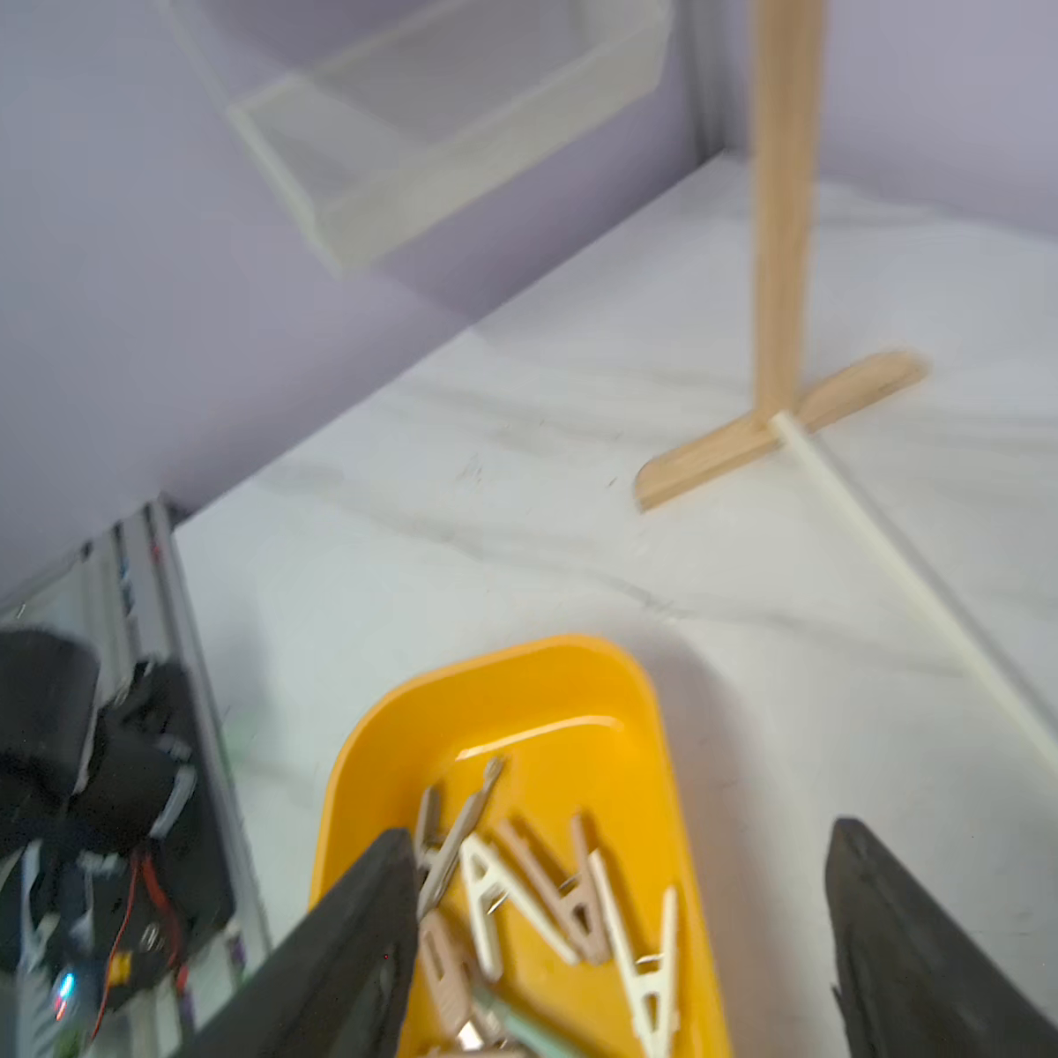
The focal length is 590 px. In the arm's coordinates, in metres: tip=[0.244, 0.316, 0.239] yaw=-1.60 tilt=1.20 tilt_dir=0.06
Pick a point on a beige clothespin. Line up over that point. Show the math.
Beige clothespin: pixel (574, 905)
Where the gripper would land: (718, 981)
Error right in the picture ≈ -0.068 m
Error up in the picture ≈ 0.032 m
Picture right, in the arm's axes = (cos(yaw), sin(yaw)) = (cos(-1.60), sin(-1.60)) = (-0.029, -1.000)
Picture up, in the arm's axes = (-sin(yaw), cos(yaw)) = (1.000, -0.029)
Move = error right × picture right + error up × picture up = -0.068 × (-0.029, -1.000) + 0.032 × (1.000, -0.029) = (0.034, 0.067) m
Target = tip + move = (0.244, 0.316) + (0.034, 0.067) = (0.278, 0.383) m
Length of the move = √(0.034² + 0.067²) = 0.075 m
Already lined up (within 0.02 m)? 0.075 ≥ 0.02, so no
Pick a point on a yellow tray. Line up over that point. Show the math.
Yellow tray: pixel (550, 703)
Where the gripper would land: (718, 981)
Error right in the picture ≈ -0.083 m
Error up in the picture ≈ 0.122 m
Picture right, in the arm's axes = (cos(yaw), sin(yaw)) = (cos(-1.60), sin(-1.60)) = (-0.029, -1.000)
Picture up, in the arm's axes = (-sin(yaw), cos(yaw)) = (1.000, -0.029)
Move = error right × picture right + error up × picture up = -0.083 × (-0.029, -1.000) + 0.122 × (1.000, -0.029) = (0.124, 0.079) m
Target = tip + move = (0.244, 0.316) + (0.124, 0.079) = (0.368, 0.395) m
Length of the move = √(0.124² + 0.079²) = 0.147 m
Already lined up (within 0.02 m)? 0.147 ≥ 0.02, so no
